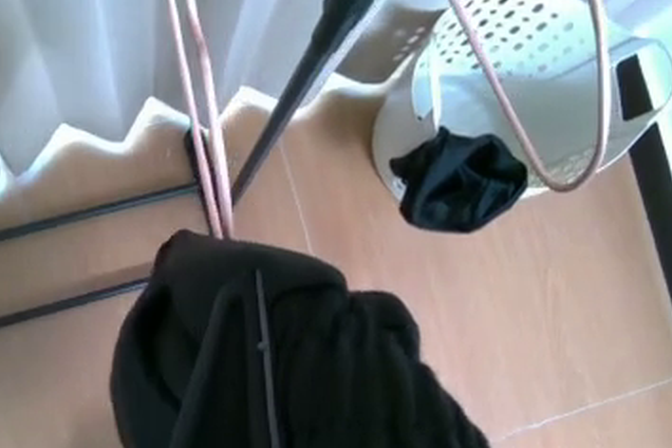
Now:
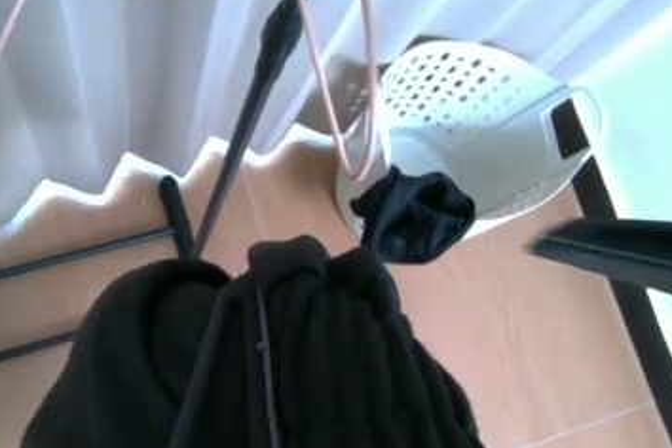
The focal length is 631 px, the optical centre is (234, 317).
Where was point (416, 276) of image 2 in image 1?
[458, 244]
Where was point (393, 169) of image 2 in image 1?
[443, 131]
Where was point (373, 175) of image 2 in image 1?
[417, 133]
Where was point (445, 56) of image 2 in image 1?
out of view
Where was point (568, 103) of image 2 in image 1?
[634, 58]
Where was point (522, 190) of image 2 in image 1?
[576, 152]
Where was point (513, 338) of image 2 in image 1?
[550, 305]
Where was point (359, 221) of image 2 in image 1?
[398, 181]
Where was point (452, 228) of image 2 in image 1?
[502, 196]
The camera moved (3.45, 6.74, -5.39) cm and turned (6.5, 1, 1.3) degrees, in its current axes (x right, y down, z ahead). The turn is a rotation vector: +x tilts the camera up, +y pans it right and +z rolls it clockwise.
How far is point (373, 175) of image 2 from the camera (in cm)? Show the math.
Match in image 1: (417, 133)
Lens distortion: small
Corrected for the turn = (417, 133) rotated by (-6.5, -1, -1.3) degrees = (397, 205)
Shift in y = 205 - 175 = 30 px
Pixels from centre = 205 - 317 = -112 px
Depth = (focal length * move down - pixels from centre * move ahead) / shift = (631 * 6.74 - (-112) * (-5.39)) / 30 = (4252.94 - 603.68) / 30 = 3649.26 / 30 = 121.6 cm
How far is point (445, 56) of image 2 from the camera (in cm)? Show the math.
Match in image 1: out of view, so can't triangulate
Depth by eye: about 126.9 cm
